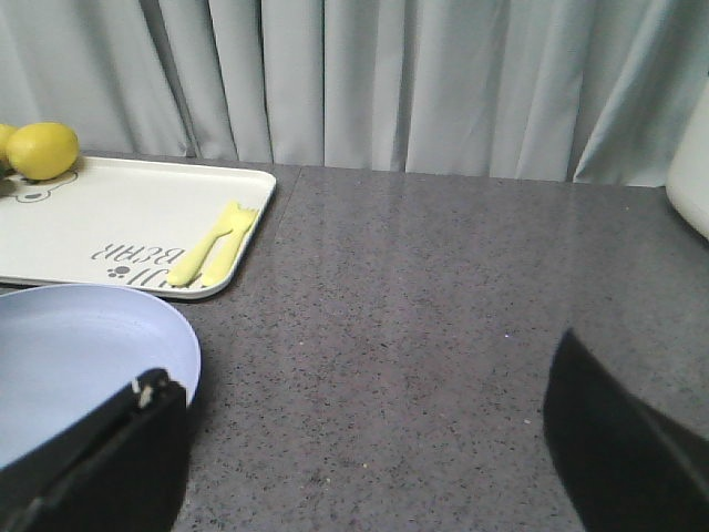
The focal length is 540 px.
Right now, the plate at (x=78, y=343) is 38.3cm from the gripper tips.
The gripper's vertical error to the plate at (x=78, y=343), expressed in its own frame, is 14.6cm down.
